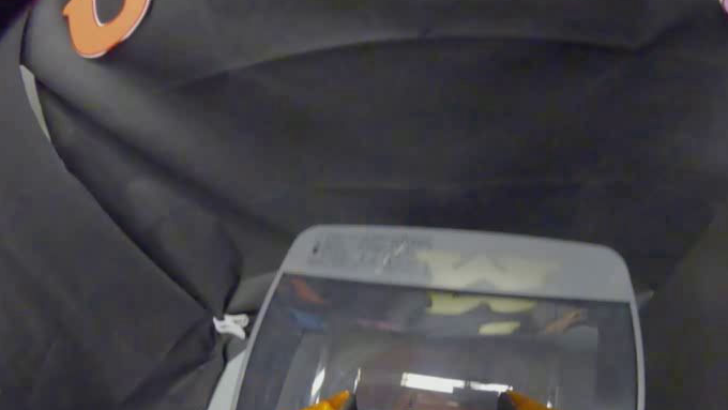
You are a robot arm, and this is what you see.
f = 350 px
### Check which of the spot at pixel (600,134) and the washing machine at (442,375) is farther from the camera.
the spot at pixel (600,134)

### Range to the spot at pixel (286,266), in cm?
about 36.6 centimetres

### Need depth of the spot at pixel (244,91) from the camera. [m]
about 0.548 metres

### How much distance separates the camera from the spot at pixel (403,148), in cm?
about 60.0 centimetres

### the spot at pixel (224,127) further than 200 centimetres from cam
no

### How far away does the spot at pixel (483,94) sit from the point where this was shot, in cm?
about 48.6 centimetres

